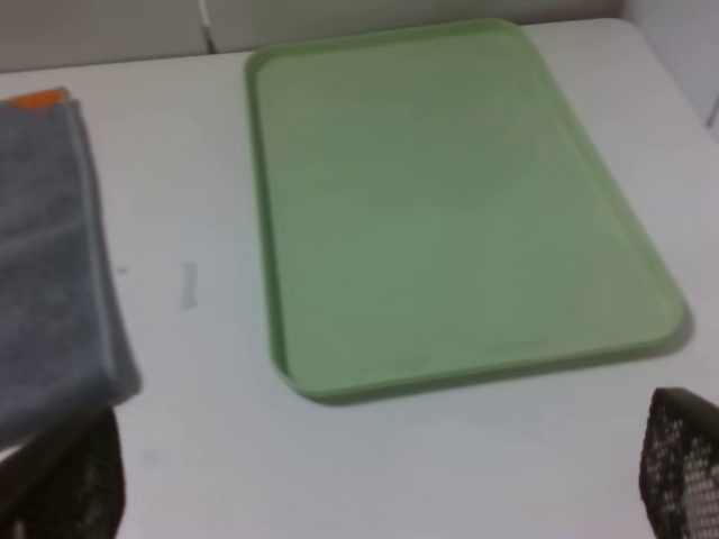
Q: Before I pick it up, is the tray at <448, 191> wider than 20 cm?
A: Yes.
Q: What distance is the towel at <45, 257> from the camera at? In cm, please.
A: Approximately 47.0 cm.
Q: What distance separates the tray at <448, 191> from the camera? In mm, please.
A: Approximately 503 mm.
